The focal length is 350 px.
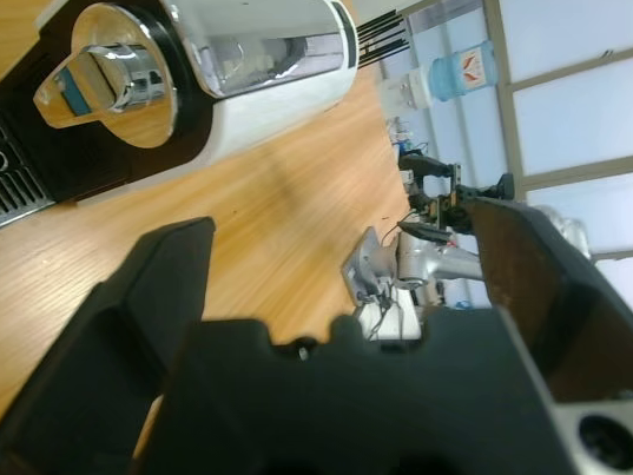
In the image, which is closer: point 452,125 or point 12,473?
point 12,473

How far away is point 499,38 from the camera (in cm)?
210.2

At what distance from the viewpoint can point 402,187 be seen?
1098mm

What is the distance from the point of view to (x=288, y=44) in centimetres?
20.7

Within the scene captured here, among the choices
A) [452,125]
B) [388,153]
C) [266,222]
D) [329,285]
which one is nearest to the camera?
[266,222]

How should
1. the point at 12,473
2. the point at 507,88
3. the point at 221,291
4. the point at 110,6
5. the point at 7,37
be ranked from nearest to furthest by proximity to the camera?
1. the point at 12,473
2. the point at 110,6
3. the point at 7,37
4. the point at 221,291
5. the point at 507,88

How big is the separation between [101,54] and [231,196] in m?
0.30

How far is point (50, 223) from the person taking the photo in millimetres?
284

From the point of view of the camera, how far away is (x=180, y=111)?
0.17m

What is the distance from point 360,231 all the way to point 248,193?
357mm

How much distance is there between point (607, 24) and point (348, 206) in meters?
2.20

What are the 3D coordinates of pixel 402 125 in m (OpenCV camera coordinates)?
(0.607, -0.789, 2.454)

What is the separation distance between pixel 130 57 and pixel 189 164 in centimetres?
5.9

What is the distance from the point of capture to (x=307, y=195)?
2.013 ft

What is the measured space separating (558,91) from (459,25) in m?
0.74

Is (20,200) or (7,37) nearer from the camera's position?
(20,200)

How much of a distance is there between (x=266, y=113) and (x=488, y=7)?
2.52m

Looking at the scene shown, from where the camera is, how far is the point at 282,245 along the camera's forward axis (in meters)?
0.54

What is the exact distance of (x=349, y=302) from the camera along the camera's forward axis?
0.70 meters

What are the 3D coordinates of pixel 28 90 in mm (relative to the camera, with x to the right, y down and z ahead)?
(-180, -93, 226)

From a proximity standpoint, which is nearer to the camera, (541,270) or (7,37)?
(541,270)

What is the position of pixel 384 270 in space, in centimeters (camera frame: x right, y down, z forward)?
(14.3, 6.9, 72.3)

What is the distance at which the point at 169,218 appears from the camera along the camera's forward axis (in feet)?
1.23
